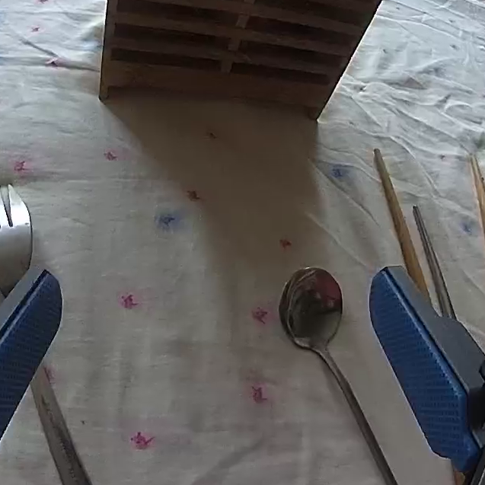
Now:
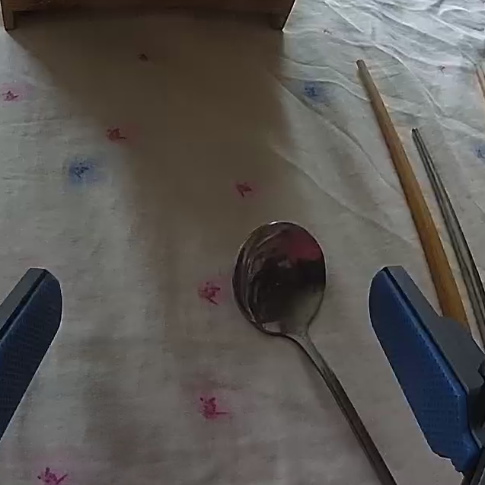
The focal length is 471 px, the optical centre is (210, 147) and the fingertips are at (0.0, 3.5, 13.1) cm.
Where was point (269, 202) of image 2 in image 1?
[303, 254]
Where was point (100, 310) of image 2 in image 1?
[183, 321]
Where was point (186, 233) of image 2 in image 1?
[245, 271]
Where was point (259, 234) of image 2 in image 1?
[298, 275]
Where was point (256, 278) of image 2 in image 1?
[295, 304]
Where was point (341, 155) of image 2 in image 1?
[357, 223]
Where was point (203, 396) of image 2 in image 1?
[254, 385]
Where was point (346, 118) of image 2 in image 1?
[362, 195]
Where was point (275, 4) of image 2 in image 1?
[313, 99]
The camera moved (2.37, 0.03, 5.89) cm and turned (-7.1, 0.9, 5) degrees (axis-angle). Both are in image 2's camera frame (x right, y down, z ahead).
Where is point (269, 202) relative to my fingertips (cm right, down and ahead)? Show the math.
In image 1: (303, 254)
Lens distortion: too large to triangulate
Estimated depth ≈ 16.7 cm
Right of the camera = (x − centre x) × depth ÷ focal length = (269 − 210) × 16.7 ÷ 471 = 2.1 cm
Down from the camera = (y − centre y) × depth ÷ focal length = (202 − 147) × 16.7 ÷ 471 = 2.0 cm
Offset = (right, down, depth) − fingertips = (2.1, 2.0, 16.7) − (0.0, 3.5, 13.1) = (2.1, -1.5, 3.6) cm
Would the fingertips close on that exact spot? no
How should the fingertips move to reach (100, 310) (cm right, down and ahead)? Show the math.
In image 1: (183, 321)
Lens distortion: large, but it mostly cancels out here
With the camera's turn undone = (183, 321) rotated by (7.1, -0.9, -5) degrees = (189, 259)
Shift in x = 189 − 100 = 89 px
Pixels from centre = 189 − 210 = -21 px
Depth = (focal length × move right − pixels from centre × move ahead) ÷ shift = (471 × 2.37 − (-21) × 5.89) ÷ 89 = (1116.27 − (-123.69)) ÷ 89 = 1239.96 ÷ 89 = 13.9 cm
Right of the camera ≈ -3.5 cm
Down from the camera ≈ 5.1 cm
Offset = (right, down, depth) − fingertips = (-3.5, 5.1, 13.9) − (0.0, 3.5, 13.1) = (-3.5, 1.6, 0.8) cm
Would the fingertips close on that exact spot? no
